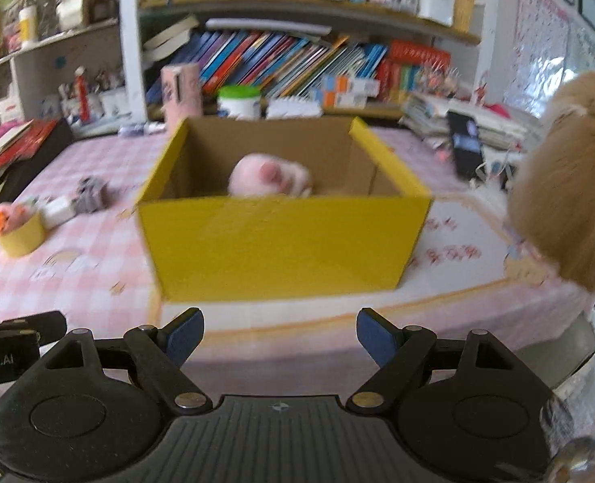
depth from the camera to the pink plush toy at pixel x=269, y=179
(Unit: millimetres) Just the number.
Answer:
334
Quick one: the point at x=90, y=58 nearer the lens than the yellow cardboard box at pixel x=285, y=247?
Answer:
No.
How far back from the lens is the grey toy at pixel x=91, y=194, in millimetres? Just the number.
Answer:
355
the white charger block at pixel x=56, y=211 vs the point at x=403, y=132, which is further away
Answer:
point at x=403, y=132
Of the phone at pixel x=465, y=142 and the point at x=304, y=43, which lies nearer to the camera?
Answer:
phone at pixel x=465, y=142
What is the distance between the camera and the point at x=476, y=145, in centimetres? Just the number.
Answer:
52.7
